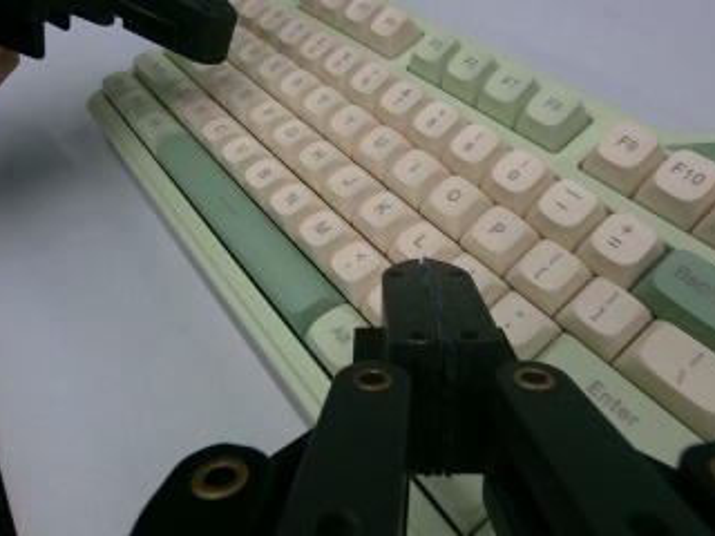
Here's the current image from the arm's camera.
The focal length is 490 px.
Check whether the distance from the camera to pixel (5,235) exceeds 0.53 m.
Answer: Nope
